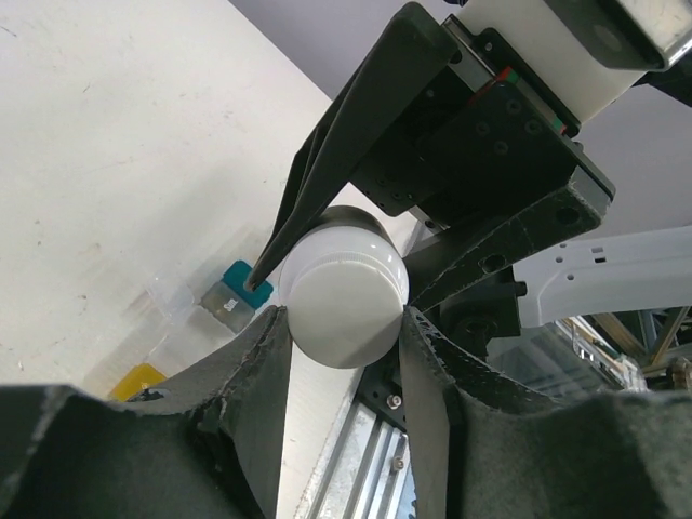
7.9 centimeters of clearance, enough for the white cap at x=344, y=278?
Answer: Yes
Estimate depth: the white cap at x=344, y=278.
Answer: Approximately 5 inches
